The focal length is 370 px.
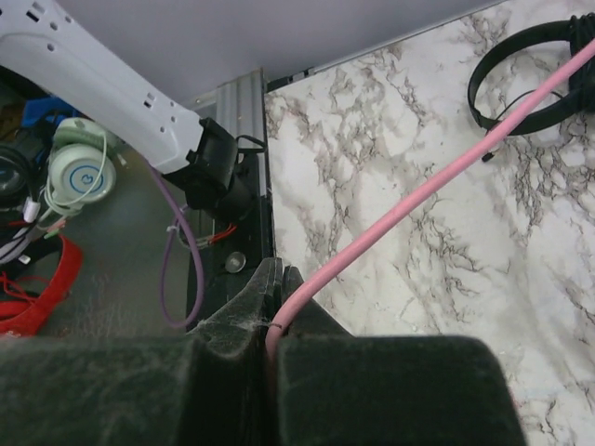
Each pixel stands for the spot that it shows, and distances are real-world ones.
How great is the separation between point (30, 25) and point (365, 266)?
1.239 feet

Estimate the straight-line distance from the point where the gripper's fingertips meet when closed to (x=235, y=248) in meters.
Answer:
0.359

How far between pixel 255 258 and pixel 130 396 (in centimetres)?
45.2

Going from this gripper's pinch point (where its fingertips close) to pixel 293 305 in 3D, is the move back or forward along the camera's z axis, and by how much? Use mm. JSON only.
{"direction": "back", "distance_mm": 54}

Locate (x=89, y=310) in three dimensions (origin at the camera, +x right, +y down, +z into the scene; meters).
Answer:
(-0.321, 0.130, 0.551)

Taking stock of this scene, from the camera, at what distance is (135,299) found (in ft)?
1.734

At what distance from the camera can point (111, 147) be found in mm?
674

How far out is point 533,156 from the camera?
0.414m

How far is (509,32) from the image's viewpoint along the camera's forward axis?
1.662ft

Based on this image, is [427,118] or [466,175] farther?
[427,118]

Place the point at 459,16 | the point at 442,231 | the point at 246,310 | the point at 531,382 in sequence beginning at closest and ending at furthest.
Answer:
the point at 246,310
the point at 531,382
the point at 442,231
the point at 459,16

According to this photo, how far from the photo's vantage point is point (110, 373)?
3.1 cm

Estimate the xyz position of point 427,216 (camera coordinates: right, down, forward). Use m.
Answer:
(0.149, -0.011, 0.428)

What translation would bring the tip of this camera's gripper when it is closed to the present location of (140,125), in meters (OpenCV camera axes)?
(-0.148, -0.116, 0.201)

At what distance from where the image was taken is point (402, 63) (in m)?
0.554

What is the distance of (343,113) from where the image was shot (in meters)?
0.551

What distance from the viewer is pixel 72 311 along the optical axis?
563mm

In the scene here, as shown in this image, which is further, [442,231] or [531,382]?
[442,231]

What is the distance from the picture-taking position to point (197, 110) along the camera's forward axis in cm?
68.7

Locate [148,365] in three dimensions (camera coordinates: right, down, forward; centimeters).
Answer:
(-1.3, 1.2, 3.2)

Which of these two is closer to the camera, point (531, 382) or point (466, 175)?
point (531, 382)

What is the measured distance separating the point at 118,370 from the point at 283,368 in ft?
0.047

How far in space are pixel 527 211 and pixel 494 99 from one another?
0.547ft

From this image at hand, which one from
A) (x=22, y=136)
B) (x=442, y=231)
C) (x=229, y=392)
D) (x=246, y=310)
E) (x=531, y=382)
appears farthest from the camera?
(x=22, y=136)

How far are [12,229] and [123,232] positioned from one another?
182 mm

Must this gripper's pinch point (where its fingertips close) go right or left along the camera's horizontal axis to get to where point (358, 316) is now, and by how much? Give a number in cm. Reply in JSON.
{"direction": "right", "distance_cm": 7.0}

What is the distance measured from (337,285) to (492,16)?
1.513 ft
